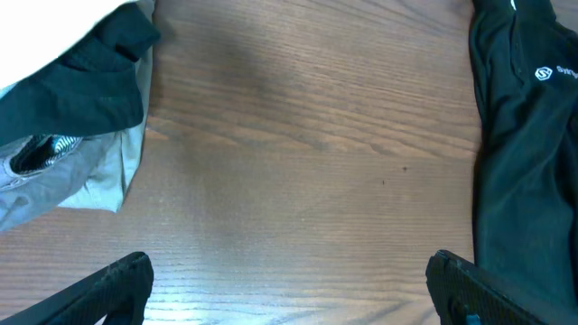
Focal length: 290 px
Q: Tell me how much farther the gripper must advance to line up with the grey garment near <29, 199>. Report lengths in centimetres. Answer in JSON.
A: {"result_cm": 10.5}
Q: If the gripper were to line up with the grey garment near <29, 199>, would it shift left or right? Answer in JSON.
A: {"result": "left"}
